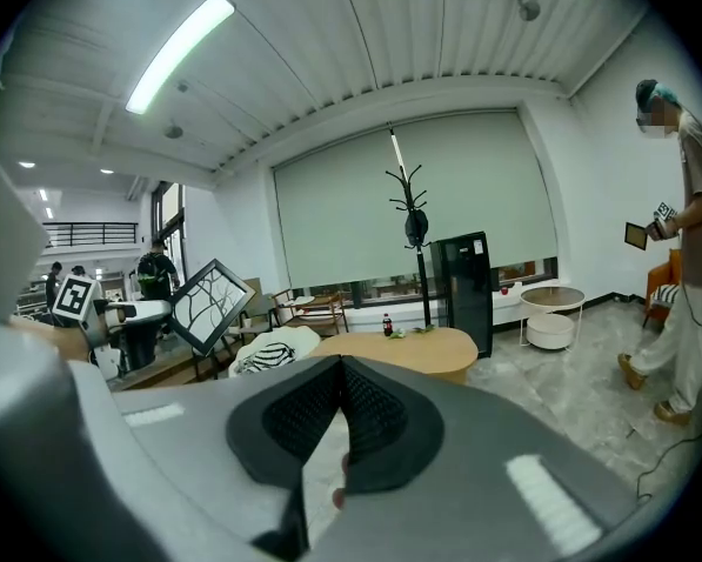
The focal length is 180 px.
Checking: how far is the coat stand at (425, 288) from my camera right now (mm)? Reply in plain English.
The coat stand at (425, 288) sits 1459 millimetres from the camera.
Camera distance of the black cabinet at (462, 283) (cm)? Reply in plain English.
From the lens, the black cabinet at (462, 283) is about 129.0 centimetres away.
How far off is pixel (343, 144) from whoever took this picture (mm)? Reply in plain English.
Relative to the camera, pixel (343, 144) sits at a depth of 1883 millimetres.
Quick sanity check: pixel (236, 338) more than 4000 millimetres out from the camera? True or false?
False.
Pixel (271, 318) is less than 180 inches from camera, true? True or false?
True.
